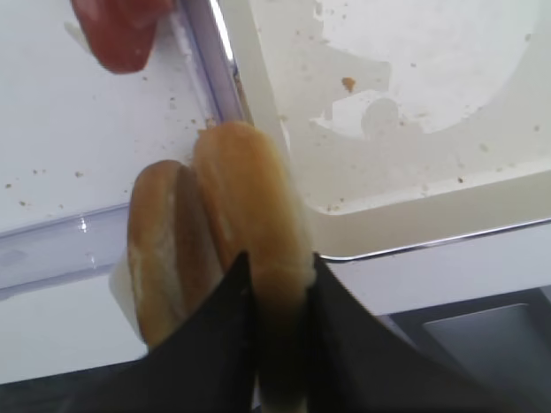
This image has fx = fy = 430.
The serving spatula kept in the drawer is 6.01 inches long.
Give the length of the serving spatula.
6.01 inches
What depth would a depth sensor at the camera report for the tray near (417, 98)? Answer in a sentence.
The photo places the tray near (417, 98) at a depth of 0.181 metres.
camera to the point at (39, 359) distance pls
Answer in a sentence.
The camera is separated from the point at (39, 359) by 0.262 metres.
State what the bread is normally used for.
Eating, such as in sandwiches.
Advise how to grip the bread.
Hold it gently so that it doesn't get squashed or torn.
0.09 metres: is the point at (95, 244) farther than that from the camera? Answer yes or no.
yes
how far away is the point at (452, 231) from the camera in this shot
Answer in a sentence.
The depth of the point at (452, 231) is 0.188 metres.
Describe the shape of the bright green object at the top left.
It's red, not green, with a rounded end.
